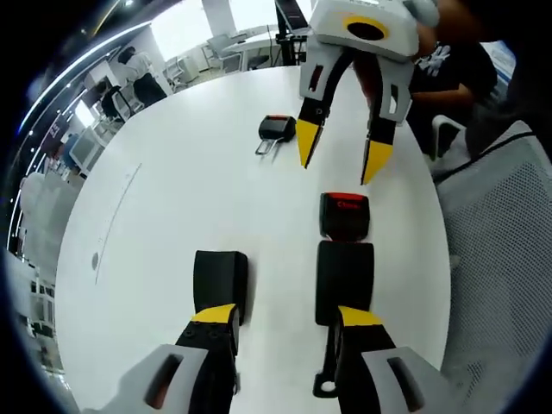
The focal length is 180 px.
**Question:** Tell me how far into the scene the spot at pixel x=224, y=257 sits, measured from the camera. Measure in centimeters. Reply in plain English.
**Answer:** Maybe 15.9 cm.

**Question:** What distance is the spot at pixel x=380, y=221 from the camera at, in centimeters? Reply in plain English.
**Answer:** 18.2 cm or so.

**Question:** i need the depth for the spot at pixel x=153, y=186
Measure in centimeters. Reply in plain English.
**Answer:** That's 26.3 cm.

